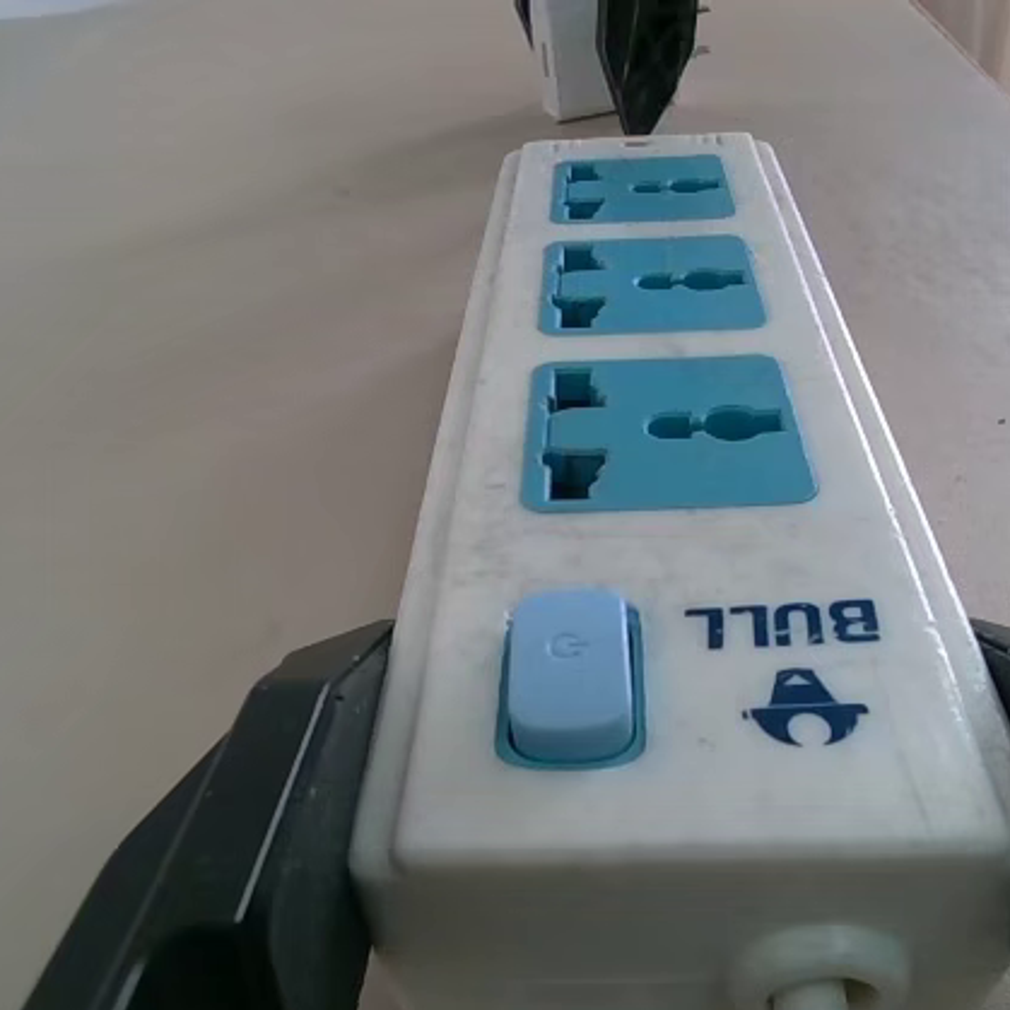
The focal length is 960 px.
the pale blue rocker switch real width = 0.012 m
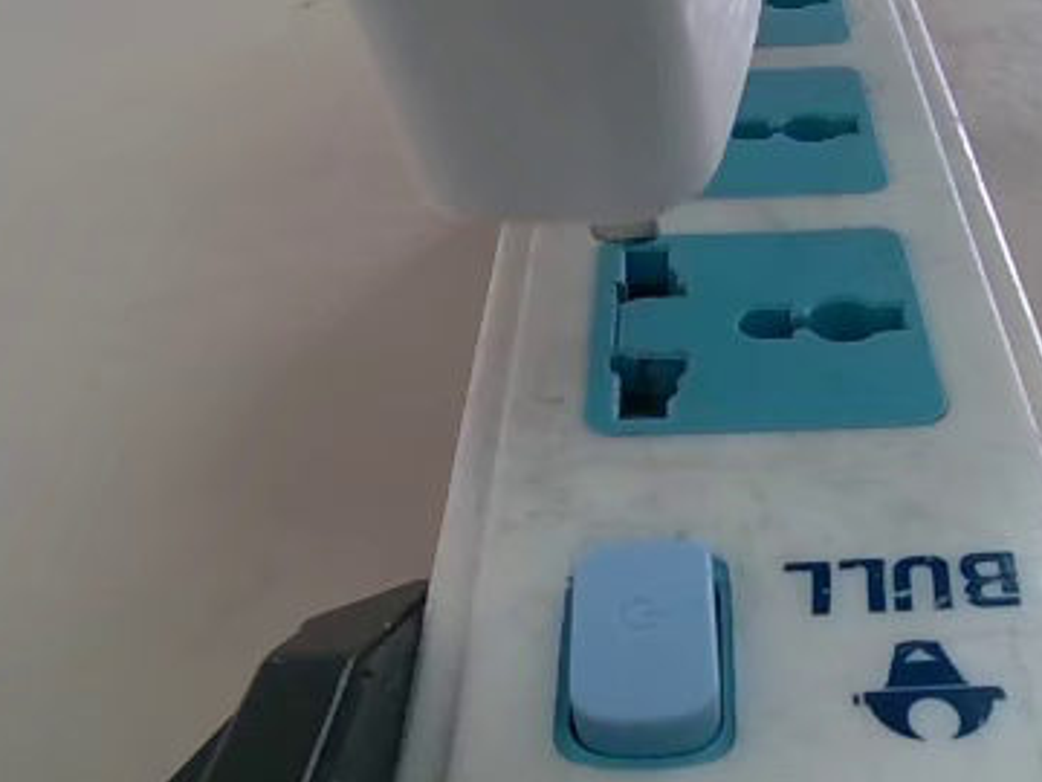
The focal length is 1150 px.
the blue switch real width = 0.011 m
